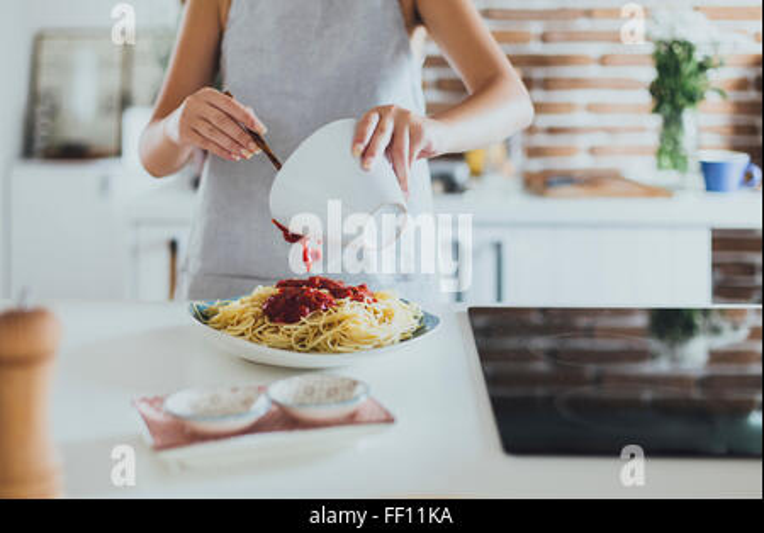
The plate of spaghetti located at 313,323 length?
0.30 m
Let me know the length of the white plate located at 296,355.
0.26 m
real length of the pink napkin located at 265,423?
0.25 m
